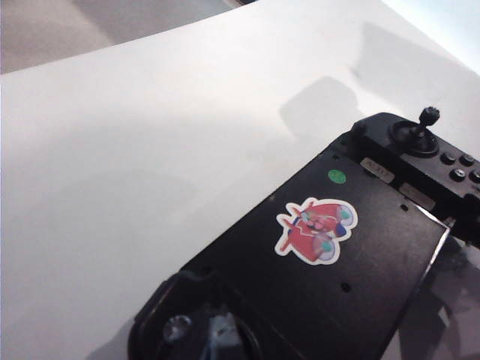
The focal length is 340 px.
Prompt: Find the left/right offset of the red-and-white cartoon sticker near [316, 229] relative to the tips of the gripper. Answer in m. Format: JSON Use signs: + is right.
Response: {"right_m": 0.043}

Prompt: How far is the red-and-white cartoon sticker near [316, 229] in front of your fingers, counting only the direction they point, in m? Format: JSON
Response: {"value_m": 0.069}

